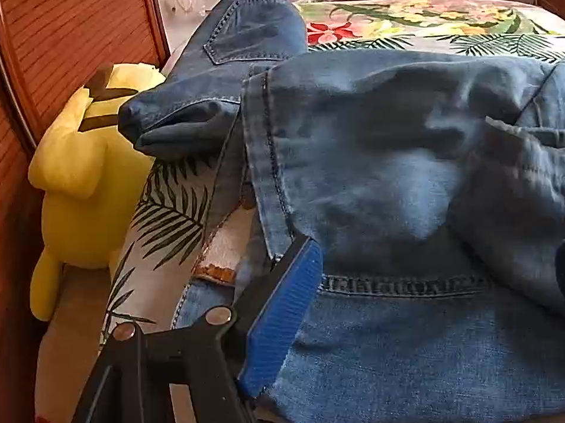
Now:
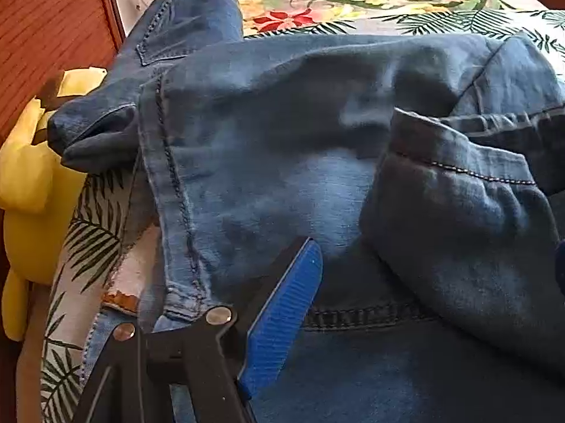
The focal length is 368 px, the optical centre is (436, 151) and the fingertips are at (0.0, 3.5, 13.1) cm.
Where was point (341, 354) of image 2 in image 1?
[429, 317]
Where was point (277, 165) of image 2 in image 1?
[368, 159]
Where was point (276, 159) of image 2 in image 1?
[367, 155]
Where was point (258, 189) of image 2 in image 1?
[352, 180]
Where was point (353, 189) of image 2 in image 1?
[434, 183]
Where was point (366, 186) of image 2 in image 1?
[446, 181]
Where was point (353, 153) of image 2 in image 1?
[432, 154]
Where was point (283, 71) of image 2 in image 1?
[378, 79]
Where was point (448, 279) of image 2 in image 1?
[520, 257]
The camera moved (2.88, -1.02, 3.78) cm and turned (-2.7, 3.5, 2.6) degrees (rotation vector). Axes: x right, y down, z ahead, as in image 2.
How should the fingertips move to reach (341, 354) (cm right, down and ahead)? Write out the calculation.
Same point in image 1: (429, 317)
Lens distortion: too large to triangulate
Depth ~ 12.7 cm
Right of the camera ~ -3.8 cm
Down from the camera ~ 8.1 cm
Offset = (right, down, depth) - fingertips = (-3.8, 8.1, 12.7) - (0.0, 3.5, 13.1) = (-3.8, 4.6, -0.4) cm
Would closing now pinch that exact spot? no
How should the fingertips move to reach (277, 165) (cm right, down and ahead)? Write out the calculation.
Same point in image 1: (368, 159)
Lens distortion: too large to triangulate
Depth ~ 17.5 cm
Right of the camera ~ -8.2 cm
Down from the camera ~ 0.7 cm
Offset = (right, down, depth) - fingertips = (-8.2, 0.7, 17.5) - (0.0, 3.5, 13.1) = (-8.2, -2.8, 4.4) cm
Would closing now pinch that exact spot? no
